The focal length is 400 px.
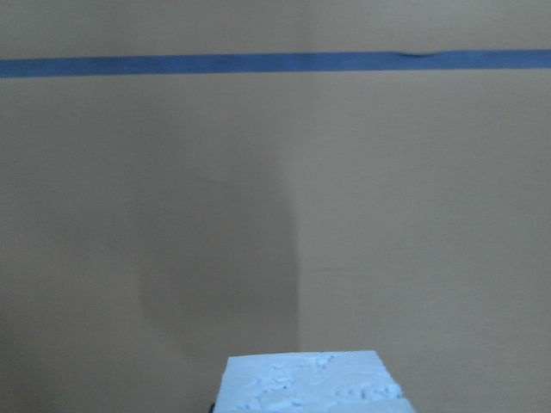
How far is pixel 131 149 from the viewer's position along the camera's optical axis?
8.91 inches

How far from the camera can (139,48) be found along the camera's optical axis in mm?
222

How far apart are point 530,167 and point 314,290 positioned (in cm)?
13.9

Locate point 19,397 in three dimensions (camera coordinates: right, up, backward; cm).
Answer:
(-15.5, -11.4, -24.0)

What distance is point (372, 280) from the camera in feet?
0.755

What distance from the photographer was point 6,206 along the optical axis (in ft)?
0.759

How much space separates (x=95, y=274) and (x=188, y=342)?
0.067 meters

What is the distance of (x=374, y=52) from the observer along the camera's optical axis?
0.721 ft

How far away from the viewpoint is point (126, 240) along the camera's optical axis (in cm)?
23.1

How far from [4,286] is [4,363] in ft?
0.154

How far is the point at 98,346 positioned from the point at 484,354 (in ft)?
0.741

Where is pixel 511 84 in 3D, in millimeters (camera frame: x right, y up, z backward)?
(130, 68, -220)

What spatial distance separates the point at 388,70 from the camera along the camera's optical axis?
0.723ft

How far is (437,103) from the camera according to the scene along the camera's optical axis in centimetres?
22.1

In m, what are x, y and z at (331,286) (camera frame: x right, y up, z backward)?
(0.032, -0.045, -0.231)

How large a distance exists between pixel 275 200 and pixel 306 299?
60mm

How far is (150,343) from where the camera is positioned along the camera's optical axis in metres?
0.235

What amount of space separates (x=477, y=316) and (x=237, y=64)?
19.7 cm
